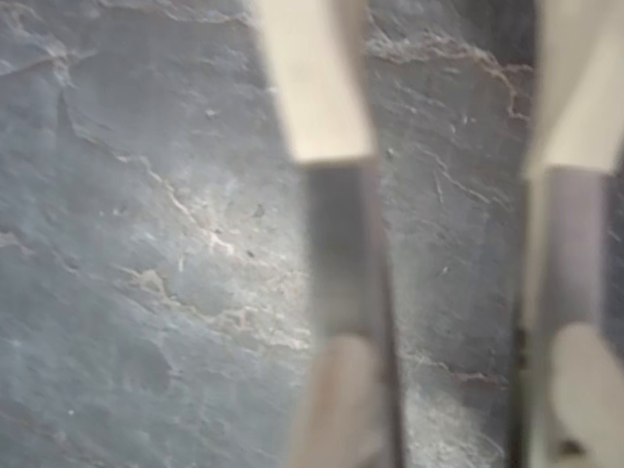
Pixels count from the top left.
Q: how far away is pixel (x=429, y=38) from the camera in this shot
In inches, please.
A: 4.1 in
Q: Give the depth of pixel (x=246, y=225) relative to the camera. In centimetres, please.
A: 13.0 cm
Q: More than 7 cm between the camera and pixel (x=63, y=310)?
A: yes
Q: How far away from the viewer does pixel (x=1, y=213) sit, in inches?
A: 6.1 in
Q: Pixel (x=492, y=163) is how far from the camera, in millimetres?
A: 105 mm
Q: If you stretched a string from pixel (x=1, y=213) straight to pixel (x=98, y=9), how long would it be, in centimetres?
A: 5.7 cm
